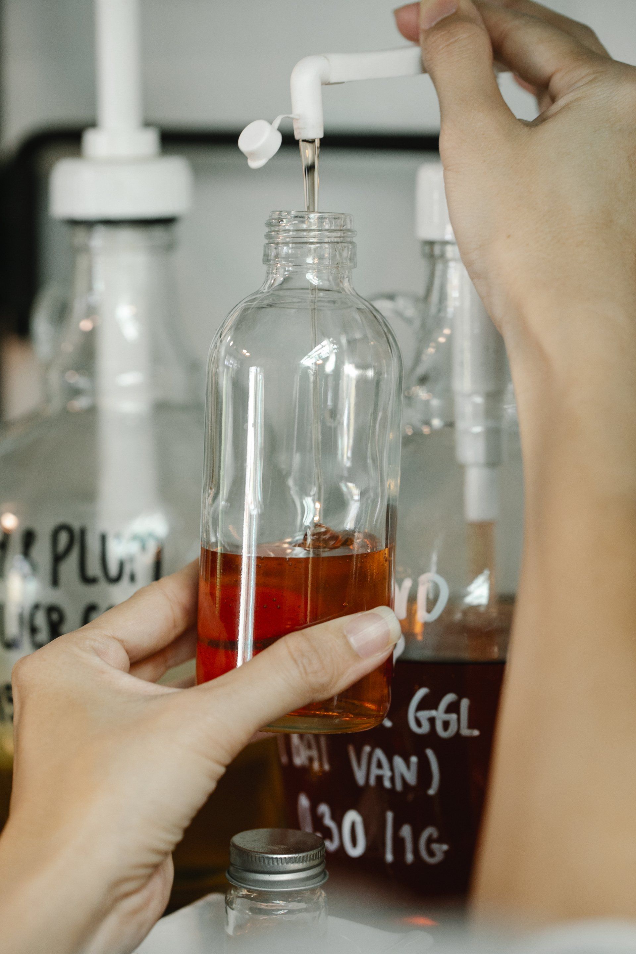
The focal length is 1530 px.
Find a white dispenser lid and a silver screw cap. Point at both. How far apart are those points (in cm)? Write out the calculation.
White dispenser lid: at (431, 205), depth ≈ 62.0 cm
Silver screw cap: at (277, 860), depth ≈ 51.3 cm
Difference in the image plane ≈ 24.6 cm
Depth difference = 62.0 − 51.3 = 10.7 cm
Total distance = √(difference in the image plane² + depth difference²) = √(24.6² + 10.7²) = 26.8 cm
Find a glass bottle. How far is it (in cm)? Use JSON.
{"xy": [434, 605], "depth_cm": 60.0}
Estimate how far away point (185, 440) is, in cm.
73.4
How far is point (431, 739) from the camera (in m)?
0.590
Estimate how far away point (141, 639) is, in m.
0.579
